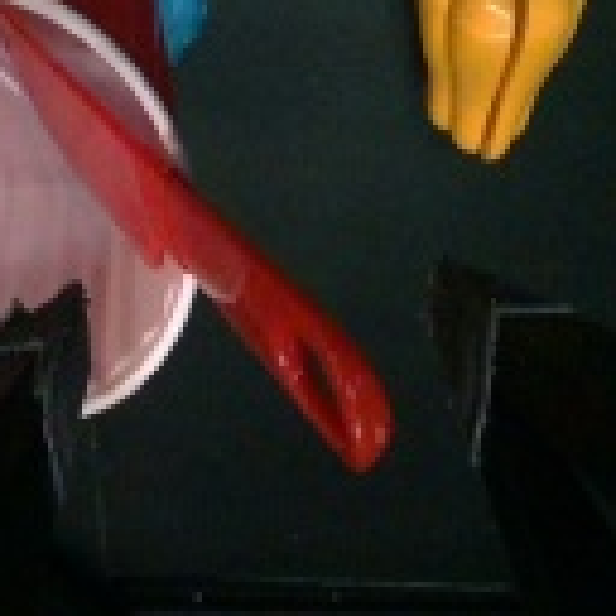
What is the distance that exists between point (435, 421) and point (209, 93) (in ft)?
0.561

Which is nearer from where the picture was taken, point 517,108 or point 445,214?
point 517,108

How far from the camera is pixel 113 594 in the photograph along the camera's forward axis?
0.424m

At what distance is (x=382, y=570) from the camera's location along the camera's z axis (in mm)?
434

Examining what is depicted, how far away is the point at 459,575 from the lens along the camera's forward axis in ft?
1.445

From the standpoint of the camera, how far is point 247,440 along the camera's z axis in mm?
378

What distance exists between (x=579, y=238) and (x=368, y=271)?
9.0cm

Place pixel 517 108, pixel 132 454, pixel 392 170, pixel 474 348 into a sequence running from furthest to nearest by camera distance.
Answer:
pixel 132 454 → pixel 392 170 → pixel 517 108 → pixel 474 348

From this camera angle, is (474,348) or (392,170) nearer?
(474,348)

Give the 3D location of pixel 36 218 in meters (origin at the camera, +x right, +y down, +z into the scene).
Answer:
(-0.087, -0.021, 0.233)

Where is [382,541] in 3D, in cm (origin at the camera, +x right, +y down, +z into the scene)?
(3.9, 9.3, 42.2)

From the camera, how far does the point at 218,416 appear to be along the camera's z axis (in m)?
0.367

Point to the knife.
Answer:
[209, 257]

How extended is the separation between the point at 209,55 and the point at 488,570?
0.276 metres

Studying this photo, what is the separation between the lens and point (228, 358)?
0.350 metres

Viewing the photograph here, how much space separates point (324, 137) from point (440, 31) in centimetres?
6.6

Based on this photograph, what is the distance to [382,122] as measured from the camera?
0.978 feet

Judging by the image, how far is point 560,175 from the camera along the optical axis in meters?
0.318
